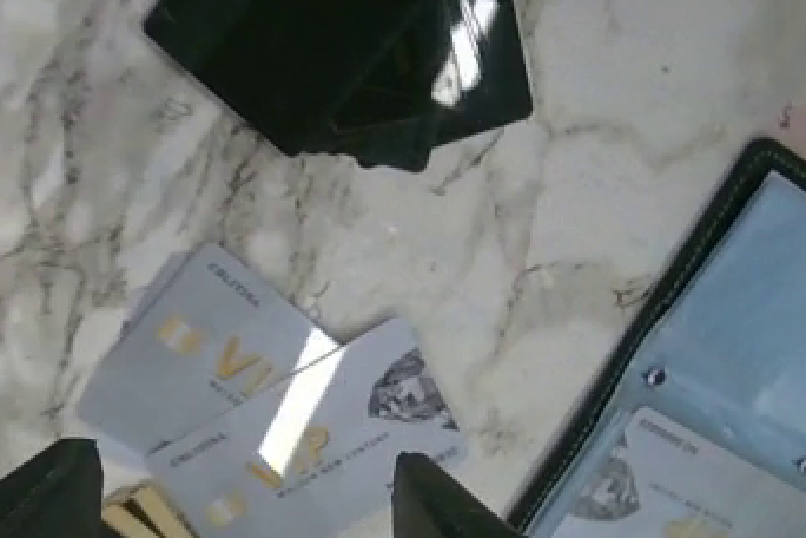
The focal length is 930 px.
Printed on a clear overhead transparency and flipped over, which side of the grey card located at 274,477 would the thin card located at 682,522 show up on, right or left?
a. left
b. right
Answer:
a. left
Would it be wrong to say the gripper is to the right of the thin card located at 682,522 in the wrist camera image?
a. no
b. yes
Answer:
b. yes
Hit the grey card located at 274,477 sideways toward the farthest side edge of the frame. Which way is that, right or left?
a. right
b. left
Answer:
a. right
